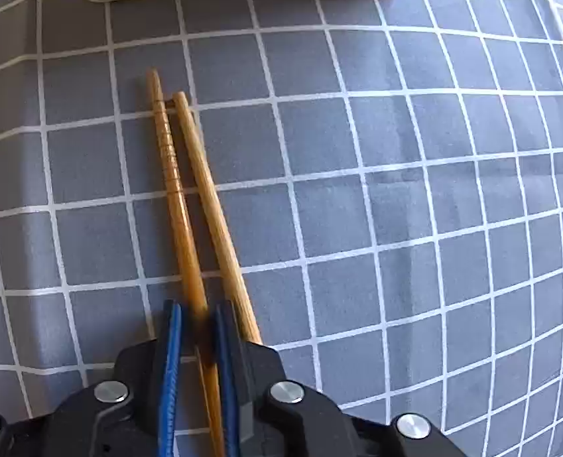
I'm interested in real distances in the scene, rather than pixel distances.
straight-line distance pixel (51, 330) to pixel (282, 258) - 8.1 cm
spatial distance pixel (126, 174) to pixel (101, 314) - 4.6 cm
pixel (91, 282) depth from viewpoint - 12.0 cm
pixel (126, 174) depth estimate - 12.3 cm
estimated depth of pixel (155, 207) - 12.5 cm
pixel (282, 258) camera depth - 13.3 cm
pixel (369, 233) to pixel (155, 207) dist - 7.2 cm
